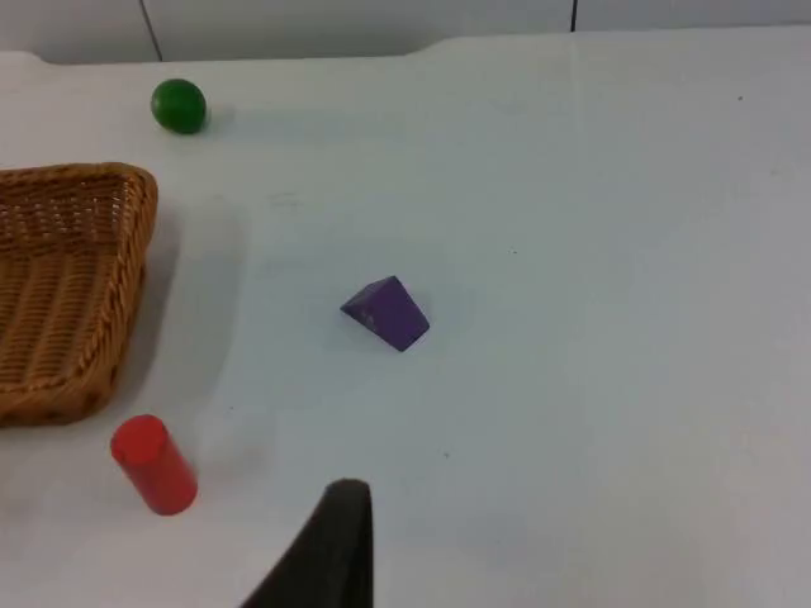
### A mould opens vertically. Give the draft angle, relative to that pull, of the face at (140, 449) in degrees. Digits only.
88

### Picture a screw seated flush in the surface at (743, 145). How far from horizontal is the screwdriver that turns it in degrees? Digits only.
90

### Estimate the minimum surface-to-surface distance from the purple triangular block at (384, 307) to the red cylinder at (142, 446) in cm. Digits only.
13.8

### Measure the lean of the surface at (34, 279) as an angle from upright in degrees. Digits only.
88

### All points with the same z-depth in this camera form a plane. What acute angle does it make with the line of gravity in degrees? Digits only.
48

